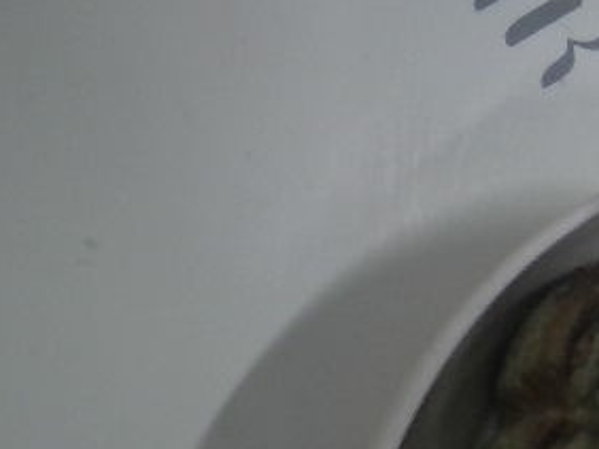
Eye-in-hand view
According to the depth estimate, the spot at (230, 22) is seven inches from the camera.
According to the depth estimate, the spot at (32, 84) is six inches from the camera.
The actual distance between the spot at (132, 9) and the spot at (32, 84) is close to one inch.
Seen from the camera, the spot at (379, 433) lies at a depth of seven inches.
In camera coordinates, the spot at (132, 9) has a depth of seven inches.
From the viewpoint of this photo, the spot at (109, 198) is six inches away.
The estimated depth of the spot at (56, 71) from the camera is six inches.
